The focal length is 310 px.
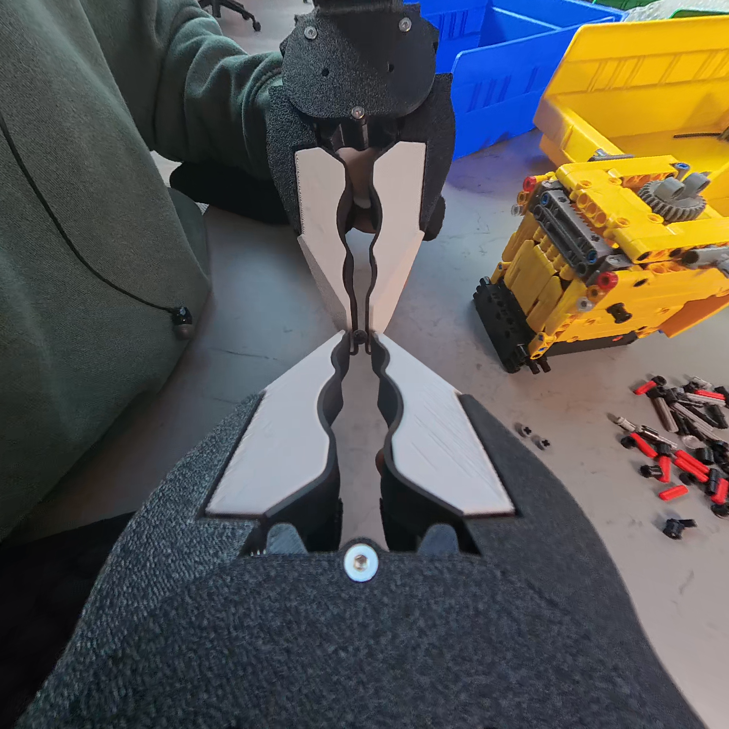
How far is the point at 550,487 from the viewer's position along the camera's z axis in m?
0.07

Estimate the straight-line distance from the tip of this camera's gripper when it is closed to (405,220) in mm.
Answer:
58

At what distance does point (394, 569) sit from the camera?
5.1 centimetres

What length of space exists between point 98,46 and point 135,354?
199 mm

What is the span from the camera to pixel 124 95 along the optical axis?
0.26m

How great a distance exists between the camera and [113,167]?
18.4 centimetres

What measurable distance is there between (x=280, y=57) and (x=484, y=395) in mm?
297

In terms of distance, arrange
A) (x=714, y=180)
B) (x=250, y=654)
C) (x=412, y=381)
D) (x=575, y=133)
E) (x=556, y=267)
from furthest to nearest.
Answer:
(x=575, y=133), (x=714, y=180), (x=556, y=267), (x=412, y=381), (x=250, y=654)

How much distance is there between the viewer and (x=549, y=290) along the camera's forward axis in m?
0.18

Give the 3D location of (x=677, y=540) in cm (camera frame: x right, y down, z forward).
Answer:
(17.0, 9.6, 16.7)

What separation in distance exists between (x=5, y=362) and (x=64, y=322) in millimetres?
29

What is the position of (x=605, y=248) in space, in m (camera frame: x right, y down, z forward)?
(0.114, -0.055, 0.144)

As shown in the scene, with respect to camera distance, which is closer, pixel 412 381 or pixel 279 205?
pixel 412 381

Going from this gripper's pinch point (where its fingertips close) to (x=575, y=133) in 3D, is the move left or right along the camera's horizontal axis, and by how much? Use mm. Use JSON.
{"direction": "right", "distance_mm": 213}

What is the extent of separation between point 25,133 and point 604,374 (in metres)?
0.36

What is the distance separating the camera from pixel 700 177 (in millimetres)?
148

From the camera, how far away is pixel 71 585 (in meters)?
0.13

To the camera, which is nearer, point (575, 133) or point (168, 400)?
point (168, 400)

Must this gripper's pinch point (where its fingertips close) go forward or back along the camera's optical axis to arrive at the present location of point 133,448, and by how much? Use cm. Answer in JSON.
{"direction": "forward", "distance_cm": 3.2}

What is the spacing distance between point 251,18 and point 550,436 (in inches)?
163.66

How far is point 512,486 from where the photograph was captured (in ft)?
0.22

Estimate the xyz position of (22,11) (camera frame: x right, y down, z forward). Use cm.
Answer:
(-16.3, -16.8, 14.6)

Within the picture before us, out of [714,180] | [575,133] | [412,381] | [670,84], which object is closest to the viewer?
[412,381]

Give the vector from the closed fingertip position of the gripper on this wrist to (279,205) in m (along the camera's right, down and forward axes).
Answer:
(-0.083, -0.139, 0.144)

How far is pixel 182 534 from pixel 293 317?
0.20m

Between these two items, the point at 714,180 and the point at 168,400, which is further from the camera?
the point at 714,180

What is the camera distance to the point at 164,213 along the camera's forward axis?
0.22 m
